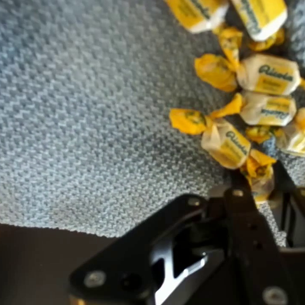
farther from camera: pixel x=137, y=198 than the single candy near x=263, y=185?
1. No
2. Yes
2
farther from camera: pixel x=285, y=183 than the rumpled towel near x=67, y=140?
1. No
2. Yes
1
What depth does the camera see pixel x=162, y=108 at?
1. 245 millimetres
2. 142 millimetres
2
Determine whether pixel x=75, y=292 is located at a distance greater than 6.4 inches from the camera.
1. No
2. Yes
1
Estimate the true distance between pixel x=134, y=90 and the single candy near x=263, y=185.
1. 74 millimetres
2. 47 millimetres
1
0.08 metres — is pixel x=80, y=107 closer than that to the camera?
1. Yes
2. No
2
